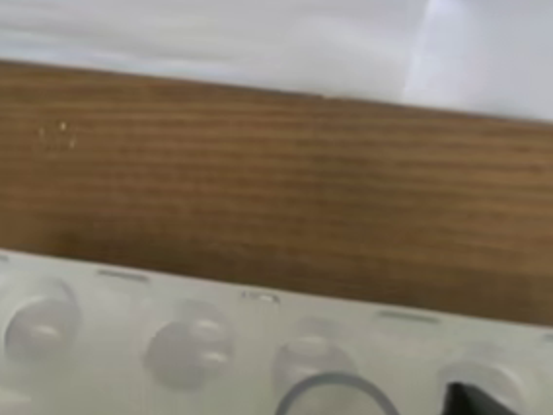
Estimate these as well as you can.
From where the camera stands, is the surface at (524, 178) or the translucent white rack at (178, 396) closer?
translucent white rack at (178, 396)
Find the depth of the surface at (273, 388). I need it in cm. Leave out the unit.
13
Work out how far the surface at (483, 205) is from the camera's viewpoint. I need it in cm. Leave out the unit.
25
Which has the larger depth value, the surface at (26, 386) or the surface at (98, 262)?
surface at (98, 262)
